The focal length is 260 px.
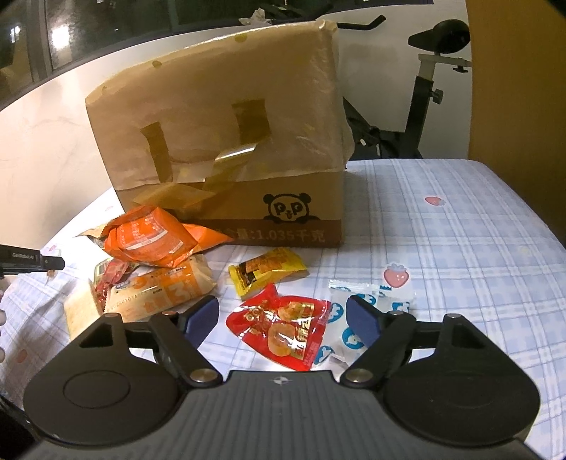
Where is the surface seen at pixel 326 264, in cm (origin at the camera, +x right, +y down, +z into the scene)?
(4.4, 2.9, 25.6)

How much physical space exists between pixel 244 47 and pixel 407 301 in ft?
0.807

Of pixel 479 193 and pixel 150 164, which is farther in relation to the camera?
pixel 479 193

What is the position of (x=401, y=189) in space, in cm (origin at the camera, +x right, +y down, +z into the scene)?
(17.5, -6.7, 35.5)

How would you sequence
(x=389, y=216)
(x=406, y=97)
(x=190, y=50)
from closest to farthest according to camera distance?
(x=190, y=50) < (x=389, y=216) < (x=406, y=97)

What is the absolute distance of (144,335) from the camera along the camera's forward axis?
0.079m

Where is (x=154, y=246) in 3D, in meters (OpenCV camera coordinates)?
(-0.110, 0.010, 0.212)

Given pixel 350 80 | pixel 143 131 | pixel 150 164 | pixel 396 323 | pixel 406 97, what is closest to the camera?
pixel 396 323

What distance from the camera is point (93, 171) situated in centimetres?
93.5

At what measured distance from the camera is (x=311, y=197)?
0.244 m

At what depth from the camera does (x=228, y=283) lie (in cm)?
25.7

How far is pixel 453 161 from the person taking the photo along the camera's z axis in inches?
16.55

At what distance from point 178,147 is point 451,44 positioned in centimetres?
85.6

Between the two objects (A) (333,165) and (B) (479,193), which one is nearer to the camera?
(A) (333,165)

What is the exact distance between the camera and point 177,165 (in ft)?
0.828

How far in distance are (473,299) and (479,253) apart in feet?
0.224

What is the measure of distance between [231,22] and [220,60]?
1.449m

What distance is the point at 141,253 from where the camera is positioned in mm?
214

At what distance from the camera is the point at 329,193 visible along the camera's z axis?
0.779ft

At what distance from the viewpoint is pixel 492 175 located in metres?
0.358

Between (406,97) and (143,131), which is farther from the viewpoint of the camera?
(406,97)

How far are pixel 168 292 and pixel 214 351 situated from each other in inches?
2.92

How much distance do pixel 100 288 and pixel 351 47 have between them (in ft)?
4.580
